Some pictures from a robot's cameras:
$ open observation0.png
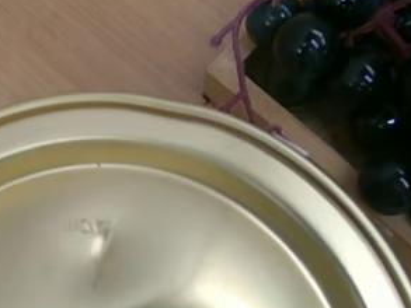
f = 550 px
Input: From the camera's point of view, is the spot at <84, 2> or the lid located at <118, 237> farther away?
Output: spot at <84, 2>
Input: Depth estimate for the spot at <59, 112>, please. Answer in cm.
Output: 14.8
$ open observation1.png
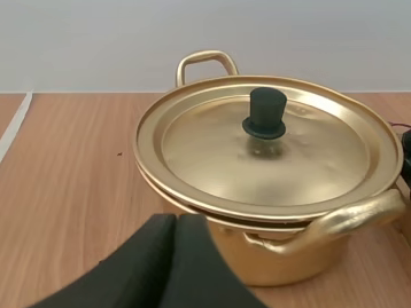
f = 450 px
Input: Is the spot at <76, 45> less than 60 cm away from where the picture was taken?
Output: Yes
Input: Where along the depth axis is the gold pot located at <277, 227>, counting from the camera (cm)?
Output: 22.1
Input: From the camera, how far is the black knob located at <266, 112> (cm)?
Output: 27.1
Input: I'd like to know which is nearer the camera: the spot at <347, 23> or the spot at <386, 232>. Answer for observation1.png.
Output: spot at <386, 232>
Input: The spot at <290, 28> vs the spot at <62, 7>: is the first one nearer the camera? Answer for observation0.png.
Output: Yes
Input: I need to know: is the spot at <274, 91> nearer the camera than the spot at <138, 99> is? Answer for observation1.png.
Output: Yes
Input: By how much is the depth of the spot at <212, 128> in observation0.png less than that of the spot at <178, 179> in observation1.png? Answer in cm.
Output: 10.7
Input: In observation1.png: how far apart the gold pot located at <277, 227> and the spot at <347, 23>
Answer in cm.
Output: 31.1
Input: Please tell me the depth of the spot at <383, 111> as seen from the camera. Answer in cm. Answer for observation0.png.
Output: 18.4
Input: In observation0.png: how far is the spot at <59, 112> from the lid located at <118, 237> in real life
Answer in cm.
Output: 3.8
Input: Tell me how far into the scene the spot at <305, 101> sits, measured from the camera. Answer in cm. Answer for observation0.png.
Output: 19.8
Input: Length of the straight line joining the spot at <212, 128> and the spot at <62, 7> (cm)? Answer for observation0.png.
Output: 12.4
